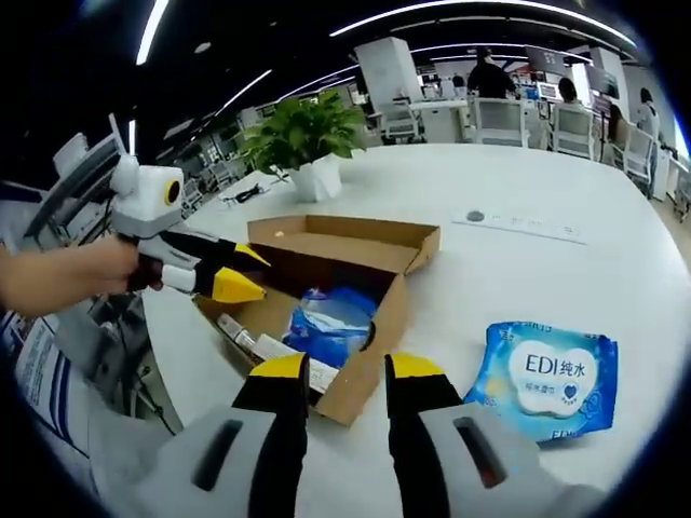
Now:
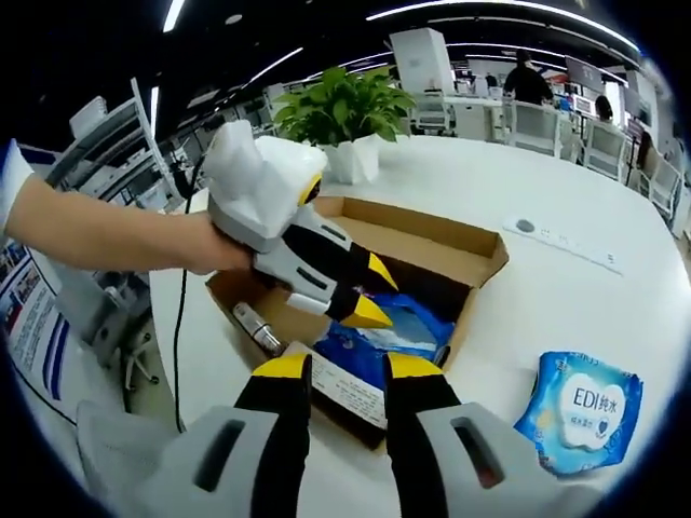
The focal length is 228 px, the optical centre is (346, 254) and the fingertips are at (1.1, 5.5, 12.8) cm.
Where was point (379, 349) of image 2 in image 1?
[326, 333]
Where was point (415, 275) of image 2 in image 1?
[352, 271]
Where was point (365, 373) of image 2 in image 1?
[320, 355]
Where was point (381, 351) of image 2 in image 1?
[330, 335]
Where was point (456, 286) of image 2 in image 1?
[383, 273]
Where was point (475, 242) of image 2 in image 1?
[408, 236]
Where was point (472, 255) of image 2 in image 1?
[405, 248]
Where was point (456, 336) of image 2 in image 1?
[380, 316]
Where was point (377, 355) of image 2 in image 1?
[328, 339]
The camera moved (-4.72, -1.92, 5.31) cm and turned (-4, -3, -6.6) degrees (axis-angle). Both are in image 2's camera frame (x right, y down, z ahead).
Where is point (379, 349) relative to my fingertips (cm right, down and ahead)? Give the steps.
In image 1: (326, 333)
Lens distortion: too large to triangulate
Depth ≈ 19.4 cm
Right of the camera ≈ 3.0 cm
Down from the camera ≈ 8.6 cm
Offset = (right, down, depth) - fingertips = (3.0, 8.6, 19.4) - (1.1, 5.5, 12.8) = (1.9, 3.1, 6.6) cm
Between the fingers? no
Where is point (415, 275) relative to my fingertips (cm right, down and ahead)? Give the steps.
In image 1: (352, 271)
Lens distortion: small
Corrected for the turn = (352, 271) rotated by (4, 3, 6.6) degrees = (363, 256)
Disparity in x = 363 - 415 = -52 px
Pixels from centre = 363 - 346 = 17 px
Depth = (focal length * move right - pixels from centre * move ahead) / disparity = (228 * (-4.72) - 17 * 5.31) / (-52) = (-1076.16 - 90.27) / (-52) = -1166.43 / (-52) = 22.4 cm
Right of the camera ≈ 7.0 cm
Down from the camera ≈ 2.1 cm
Offset = (right, down, depth) - fingertips = (7.0, 2.1, 22.4) - (1.1, 5.5, 12.8) = (5.9, -3.4, 9.6) cm
Between the fingers? no
